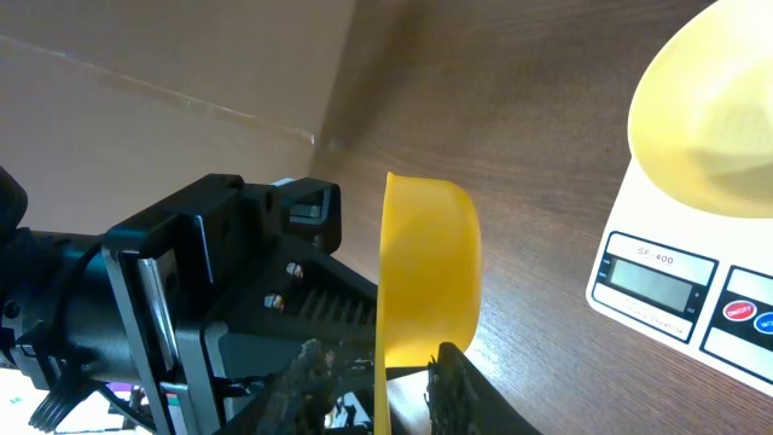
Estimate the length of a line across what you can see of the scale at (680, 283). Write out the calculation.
Actual size ≈ 19.2 cm
Edge pixels: (679, 33), (679, 351)
Size in pixels = 351 − 33 = 318 px
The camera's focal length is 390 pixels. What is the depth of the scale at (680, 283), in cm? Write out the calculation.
Depth = focal length × actual size / size in pixels = 390 × 19.2 / 318 = 23.5 cm
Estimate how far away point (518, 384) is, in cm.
35.7
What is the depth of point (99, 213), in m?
0.783
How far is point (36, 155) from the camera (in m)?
0.720
